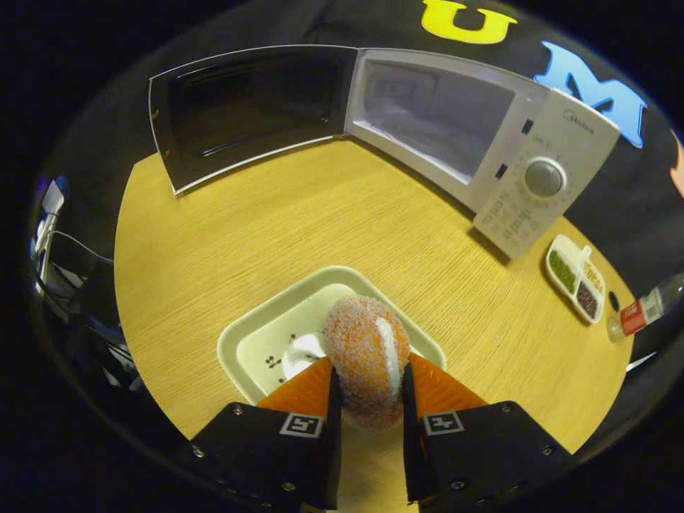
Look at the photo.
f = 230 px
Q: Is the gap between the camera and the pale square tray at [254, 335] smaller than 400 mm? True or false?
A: true
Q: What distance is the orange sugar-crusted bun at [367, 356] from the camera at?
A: roughly 108 mm
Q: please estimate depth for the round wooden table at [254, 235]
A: roughly 238 mm
